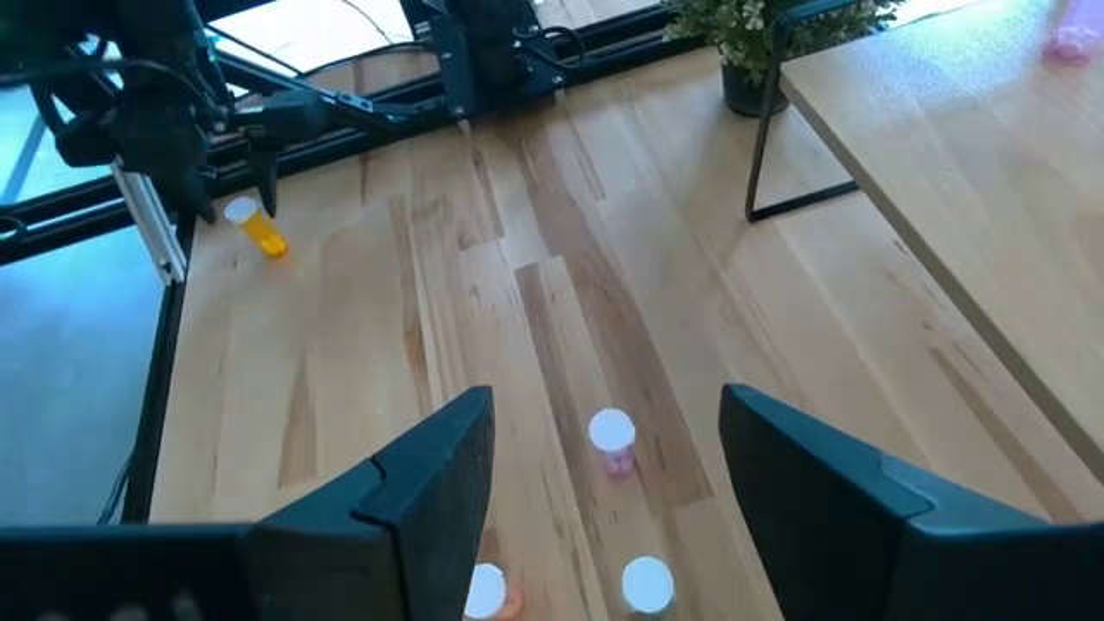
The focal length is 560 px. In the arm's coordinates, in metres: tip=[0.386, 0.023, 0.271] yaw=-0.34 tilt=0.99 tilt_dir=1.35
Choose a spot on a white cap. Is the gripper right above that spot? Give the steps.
White cap: pixel (646, 578)
Where the gripper would land: (661, 591)
Offset right in the image ≈ -0.006 m
Offset up in the image ≈ 0.006 m
Image right, in the arm's axes = (cos(yaw), sin(yaw)) = (cos(-0.34), sin(-0.34)) = (0.943, -0.333)
Image up, in the arm's axes = (-sin(yaw), cos(yaw)) = (0.333, 0.943)
Move = offset right · image right + offset up · image up = -0.006 · (0.943, -0.333) + 0.006 · (0.333, 0.943) = (-0.004, 0.008) m
Target = tip + move = (0.386, 0.023) + (-0.004, 0.008) = (0.382, 0.031) m
Length of the move = √((-0.004)² + 0.008²) = 0.009 m
Lined up (within 0.02 m)? 0.009 < 0.02, so yes
